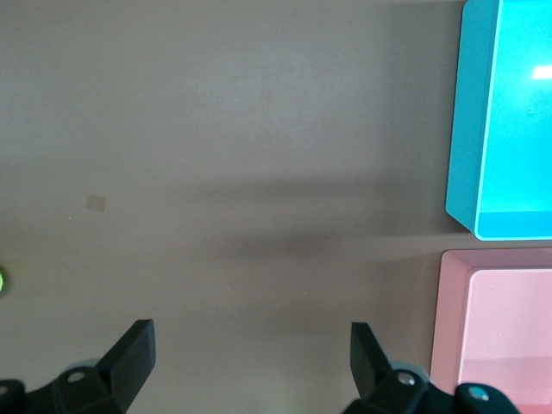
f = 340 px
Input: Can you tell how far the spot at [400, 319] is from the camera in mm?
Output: 568 millimetres.
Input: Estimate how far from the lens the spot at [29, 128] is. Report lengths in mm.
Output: 499 millimetres.
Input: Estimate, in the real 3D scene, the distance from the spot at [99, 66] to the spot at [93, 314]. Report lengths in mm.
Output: 402 millimetres.
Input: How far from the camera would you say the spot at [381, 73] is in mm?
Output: 478 millimetres.
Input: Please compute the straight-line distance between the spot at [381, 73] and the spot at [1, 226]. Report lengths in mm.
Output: 639 millimetres.
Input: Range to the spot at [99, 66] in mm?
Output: 479 millimetres.
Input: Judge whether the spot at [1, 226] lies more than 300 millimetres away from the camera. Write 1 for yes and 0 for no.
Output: 1
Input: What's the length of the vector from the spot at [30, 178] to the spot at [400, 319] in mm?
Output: 644 millimetres.
